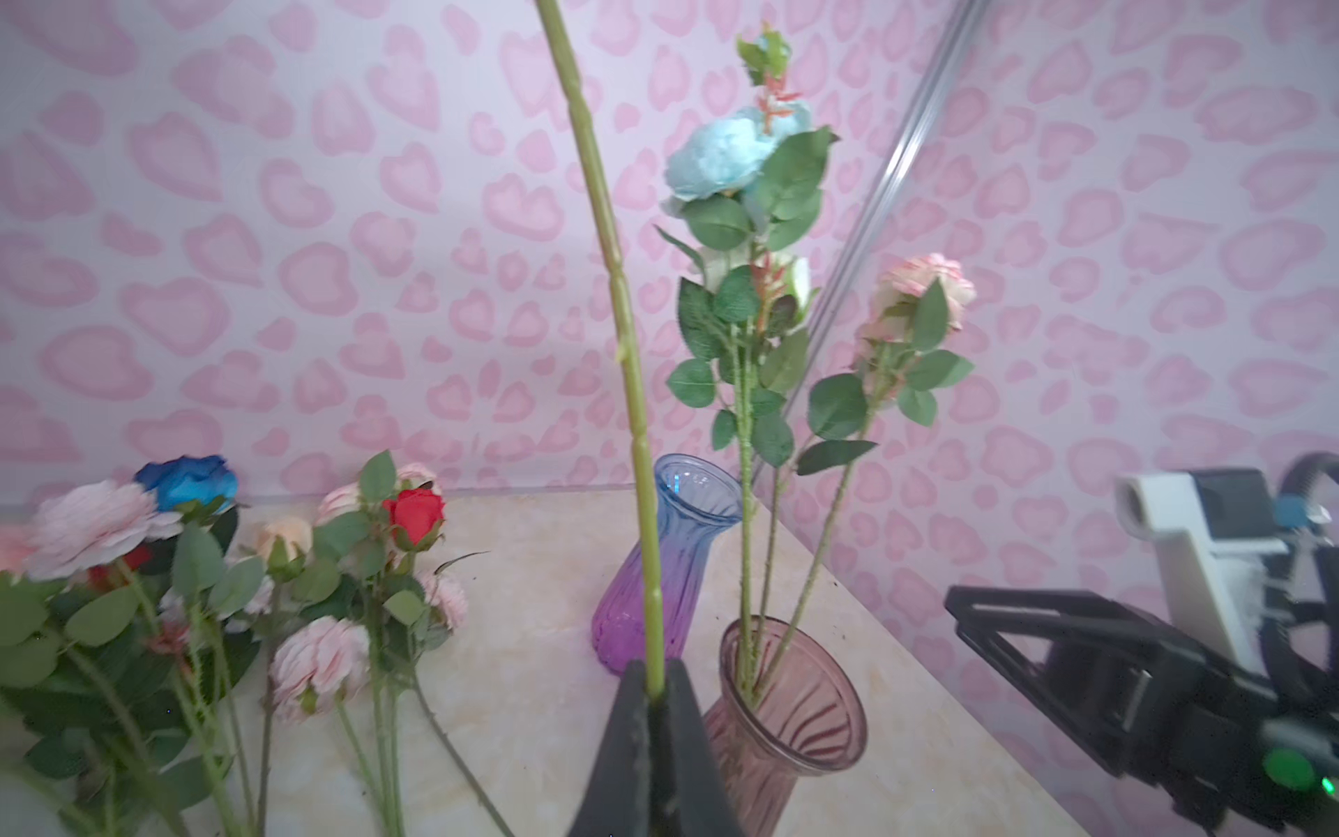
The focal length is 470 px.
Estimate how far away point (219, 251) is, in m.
0.442
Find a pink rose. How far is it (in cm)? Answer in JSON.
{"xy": [443, 594], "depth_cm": 45.2}
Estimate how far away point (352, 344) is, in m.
0.536
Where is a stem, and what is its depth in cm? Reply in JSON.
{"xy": [434, 725], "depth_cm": 39.6}
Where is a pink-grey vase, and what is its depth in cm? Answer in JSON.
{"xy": [811, 710], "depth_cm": 31.5}
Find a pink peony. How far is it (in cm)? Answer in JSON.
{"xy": [323, 667], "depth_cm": 37.0}
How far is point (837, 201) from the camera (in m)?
0.812
